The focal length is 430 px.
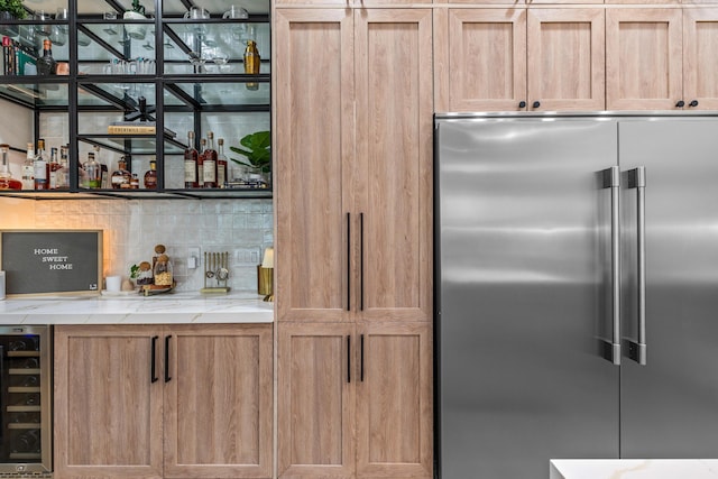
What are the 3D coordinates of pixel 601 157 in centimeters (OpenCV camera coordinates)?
(98, -33, 175)

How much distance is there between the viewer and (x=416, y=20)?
1895 mm

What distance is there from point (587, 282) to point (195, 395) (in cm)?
173

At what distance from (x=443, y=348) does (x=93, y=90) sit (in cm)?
211

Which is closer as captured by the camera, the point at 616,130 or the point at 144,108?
the point at 616,130

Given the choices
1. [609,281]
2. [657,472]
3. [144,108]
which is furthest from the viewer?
[144,108]

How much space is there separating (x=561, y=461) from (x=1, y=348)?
218cm

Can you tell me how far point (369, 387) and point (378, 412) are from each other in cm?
12

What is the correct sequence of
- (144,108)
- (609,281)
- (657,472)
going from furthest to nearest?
(144,108) > (609,281) > (657,472)

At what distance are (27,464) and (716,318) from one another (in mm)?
2938

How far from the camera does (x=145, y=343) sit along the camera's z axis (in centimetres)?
189

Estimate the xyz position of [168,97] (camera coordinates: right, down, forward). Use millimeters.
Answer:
(-1044, -782, 2377)

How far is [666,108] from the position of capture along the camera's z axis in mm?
1888

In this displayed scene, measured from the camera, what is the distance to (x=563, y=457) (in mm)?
1794

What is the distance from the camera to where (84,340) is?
188cm

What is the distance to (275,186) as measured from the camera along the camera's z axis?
1918mm

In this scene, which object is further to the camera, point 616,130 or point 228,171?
point 228,171

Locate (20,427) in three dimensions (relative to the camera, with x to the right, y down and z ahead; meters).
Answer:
(-1.46, 0.81, 1.87)

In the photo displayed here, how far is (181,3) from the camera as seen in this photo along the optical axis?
2.36m

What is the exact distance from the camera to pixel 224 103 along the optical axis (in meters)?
2.45

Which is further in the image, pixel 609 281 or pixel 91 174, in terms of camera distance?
pixel 91 174

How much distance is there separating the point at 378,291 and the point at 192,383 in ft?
2.99

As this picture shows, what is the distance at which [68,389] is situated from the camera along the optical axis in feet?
6.16
